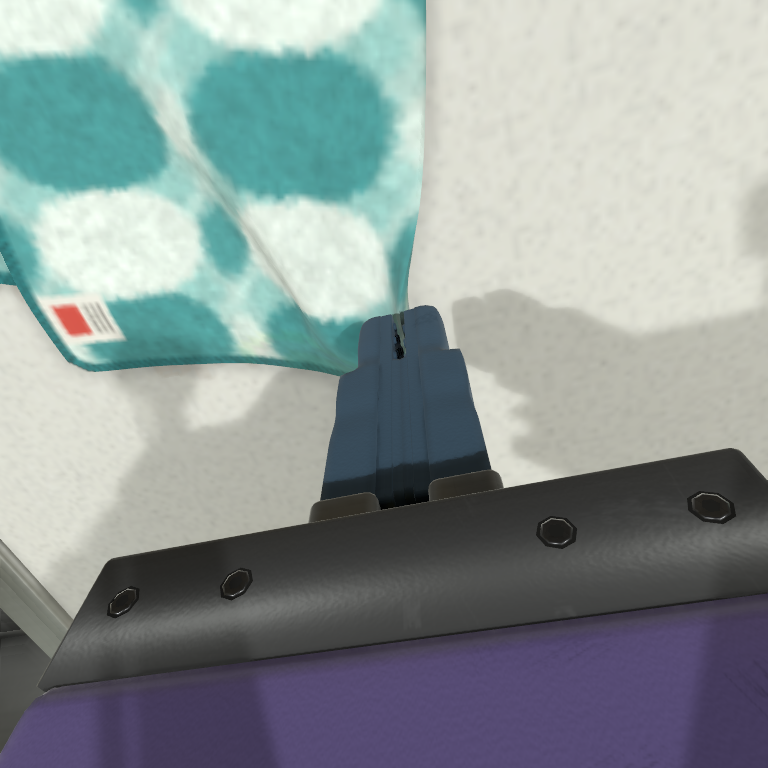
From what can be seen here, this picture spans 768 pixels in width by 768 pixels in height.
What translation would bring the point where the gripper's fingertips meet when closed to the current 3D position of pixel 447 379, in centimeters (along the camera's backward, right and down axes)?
(4.5, 0.7, 1.0)

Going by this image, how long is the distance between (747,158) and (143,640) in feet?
0.713

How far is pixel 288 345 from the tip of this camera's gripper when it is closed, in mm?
57

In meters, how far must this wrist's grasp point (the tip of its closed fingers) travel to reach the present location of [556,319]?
0.077

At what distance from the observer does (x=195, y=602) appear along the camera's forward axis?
0.065 m

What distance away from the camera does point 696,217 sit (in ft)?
0.568

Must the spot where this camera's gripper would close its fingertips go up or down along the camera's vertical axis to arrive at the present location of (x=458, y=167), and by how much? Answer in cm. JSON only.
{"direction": "up", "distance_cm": 6.6}

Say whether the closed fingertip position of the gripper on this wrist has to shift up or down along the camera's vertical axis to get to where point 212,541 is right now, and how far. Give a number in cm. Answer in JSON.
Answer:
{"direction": "down", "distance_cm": 3.6}

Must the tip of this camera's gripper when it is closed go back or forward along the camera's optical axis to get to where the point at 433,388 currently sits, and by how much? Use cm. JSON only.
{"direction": "back", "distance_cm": 4.7}

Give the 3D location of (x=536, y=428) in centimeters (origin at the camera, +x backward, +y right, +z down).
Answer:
(-22.0, 7.1, 2.1)

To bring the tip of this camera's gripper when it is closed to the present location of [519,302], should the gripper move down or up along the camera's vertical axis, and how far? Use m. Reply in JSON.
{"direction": "up", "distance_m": 0.022}

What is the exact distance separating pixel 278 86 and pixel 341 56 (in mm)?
20

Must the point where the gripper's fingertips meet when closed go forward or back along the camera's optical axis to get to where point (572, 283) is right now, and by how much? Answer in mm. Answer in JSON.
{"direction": "forward", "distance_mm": 34}

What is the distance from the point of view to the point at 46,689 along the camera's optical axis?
0.061 meters

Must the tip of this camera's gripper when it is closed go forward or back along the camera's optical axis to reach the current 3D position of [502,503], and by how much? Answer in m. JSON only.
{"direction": "back", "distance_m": 0.089}

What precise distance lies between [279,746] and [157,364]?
189 millimetres

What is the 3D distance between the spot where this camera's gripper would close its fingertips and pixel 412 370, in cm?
3.8

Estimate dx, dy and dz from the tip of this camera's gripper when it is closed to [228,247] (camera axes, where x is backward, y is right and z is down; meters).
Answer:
(-0.016, -0.063, -0.038)

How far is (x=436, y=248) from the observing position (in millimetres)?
182

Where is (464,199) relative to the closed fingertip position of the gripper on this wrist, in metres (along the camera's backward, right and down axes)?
(-0.020, 0.022, -0.056)
